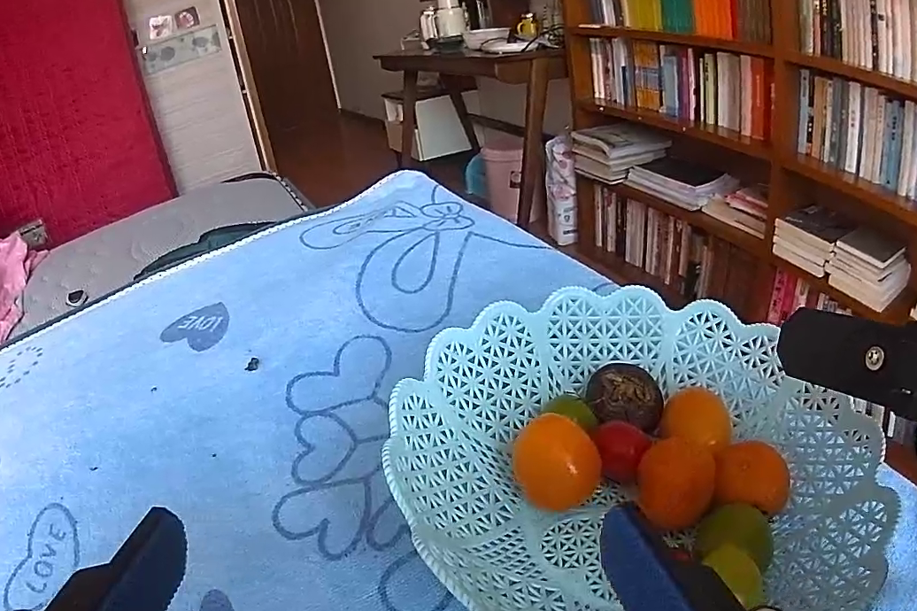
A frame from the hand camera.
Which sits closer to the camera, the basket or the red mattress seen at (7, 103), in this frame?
basket

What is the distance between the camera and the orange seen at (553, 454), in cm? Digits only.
21.0

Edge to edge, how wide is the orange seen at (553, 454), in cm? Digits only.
3.5

